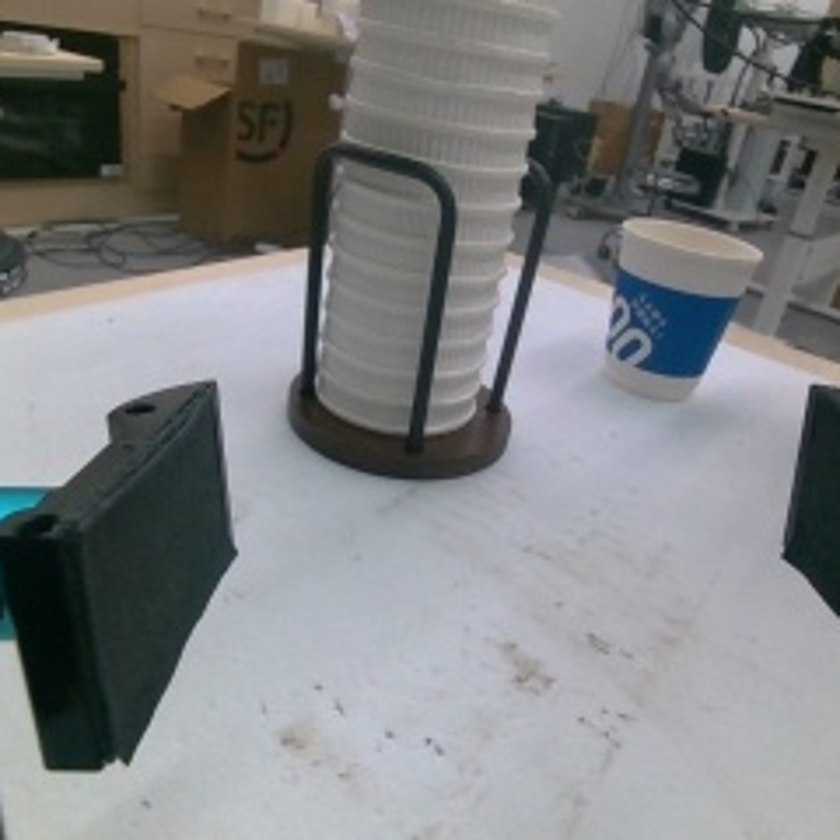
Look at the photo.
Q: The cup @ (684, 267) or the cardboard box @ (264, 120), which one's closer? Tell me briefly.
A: The cup, by the look of it.
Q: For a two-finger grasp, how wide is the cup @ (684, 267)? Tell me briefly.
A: Maybe 0.06 meters.
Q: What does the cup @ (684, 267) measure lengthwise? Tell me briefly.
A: Around 0.11 meters, longest side.
